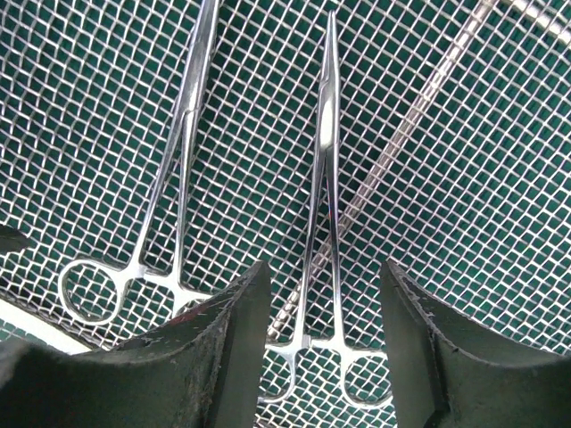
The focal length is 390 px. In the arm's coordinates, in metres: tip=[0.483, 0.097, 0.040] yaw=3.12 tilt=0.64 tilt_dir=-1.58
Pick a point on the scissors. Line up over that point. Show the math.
Scissors: at (128, 272)
Where the gripper would land: (326, 259)
Gap right in the image ~ -0.082 m
Gap up in the image ~ -0.006 m
Image right, in the arm's axes = (cos(yaw), sin(yaw)) = (cos(3.12), sin(3.12)) = (-1.000, 0.022)
Image up, in the arm's axes = (-sin(yaw), cos(yaw)) = (-0.022, -1.000)
Move = gap right * image right + gap up * image up = -0.082 * (-1.000, 0.022) + (-0.006) * (-0.022, -1.000) = (0.082, 0.004) m
Goal = tip + move = (0.483, 0.097) + (0.082, 0.004) = (0.565, 0.101) m
Length of the move = sqrt(0.082**2 + 0.004**2) = 0.082 m
Lined up to begin with (within 0.02 m)? 0.082 >= 0.02, so no
